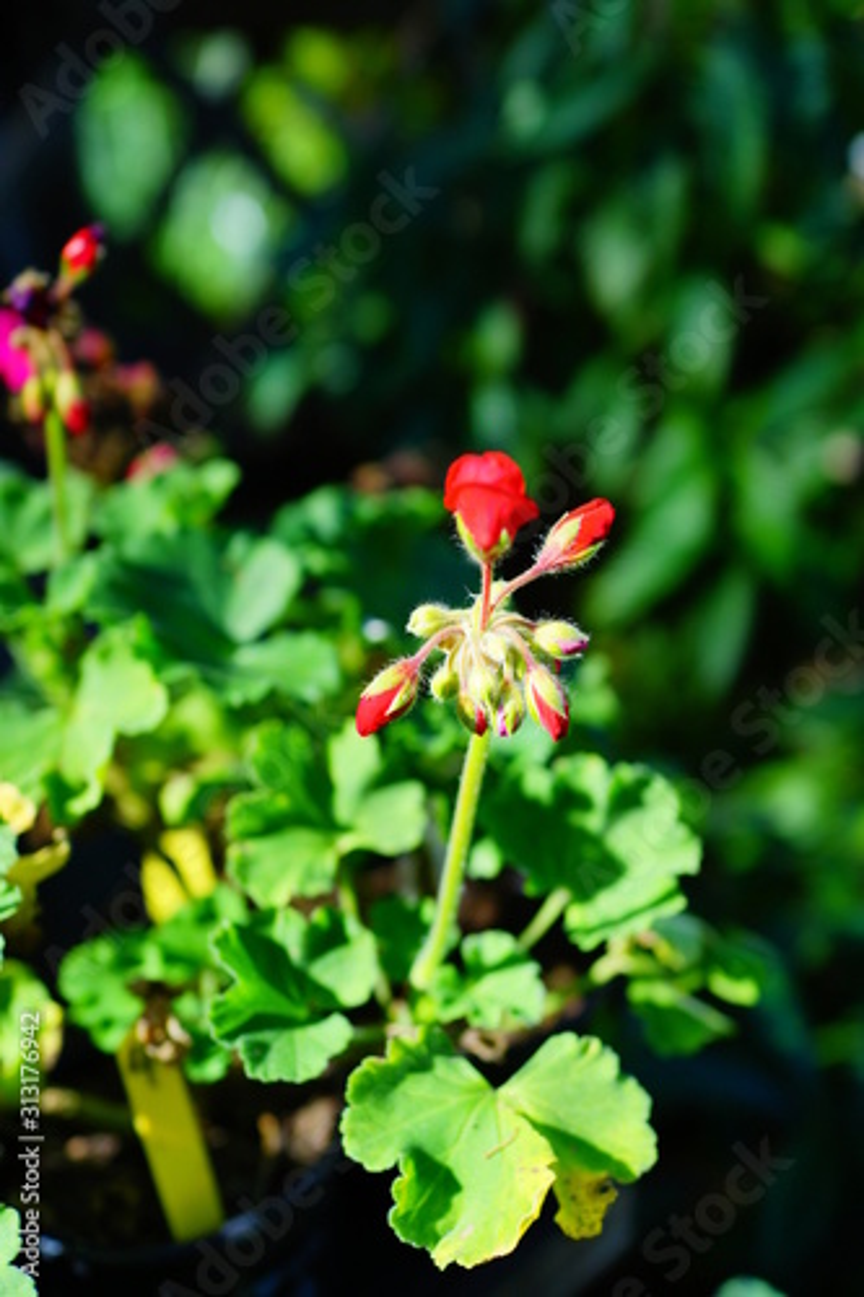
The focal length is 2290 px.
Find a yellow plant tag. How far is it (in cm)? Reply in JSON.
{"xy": [169, 1140], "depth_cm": 54.8}
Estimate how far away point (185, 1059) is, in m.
0.543
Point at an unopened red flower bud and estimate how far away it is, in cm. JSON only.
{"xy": [489, 501], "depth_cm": 47.1}
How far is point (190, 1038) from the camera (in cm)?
54.4
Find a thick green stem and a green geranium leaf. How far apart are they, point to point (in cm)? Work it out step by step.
Thick green stem: pixel (452, 862), depth: about 52.1 cm
Green geranium leaf: pixel (496, 1142), depth: about 49.5 cm
Difference in the image plane: about 5.9 cm
Depth difference = 52.1 - 49.5 = 2.6 cm
Total distance = sqrt(difference in the image plane^2 + depth difference^2) = sqrt(5.9^2 + 2.6^2) = 6.4 cm
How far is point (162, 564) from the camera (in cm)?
61.2
